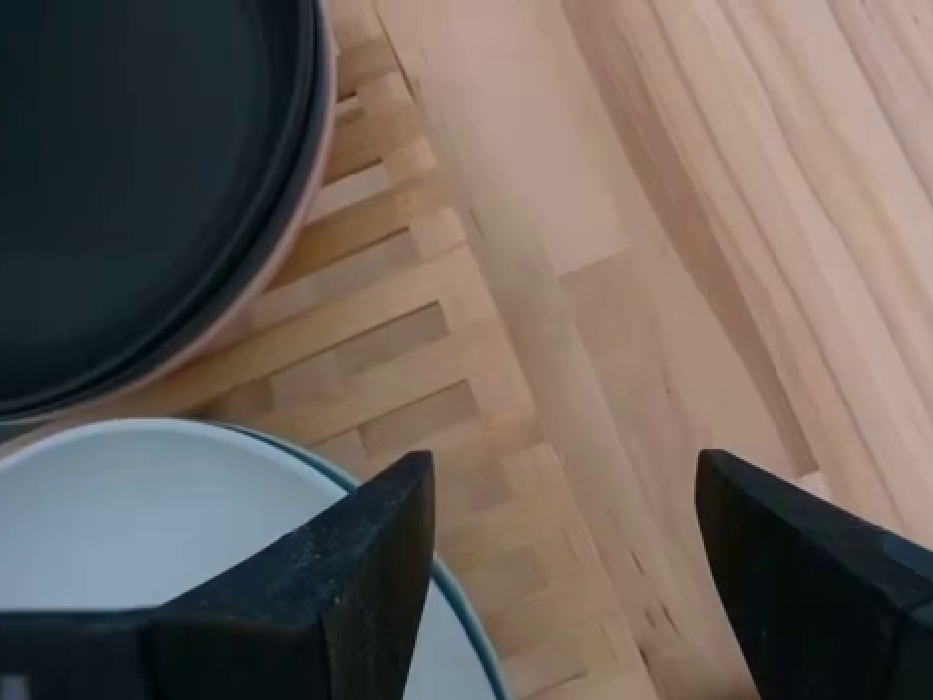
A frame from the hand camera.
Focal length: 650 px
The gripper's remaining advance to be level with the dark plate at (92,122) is 117 millimetres.
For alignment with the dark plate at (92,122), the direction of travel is left.
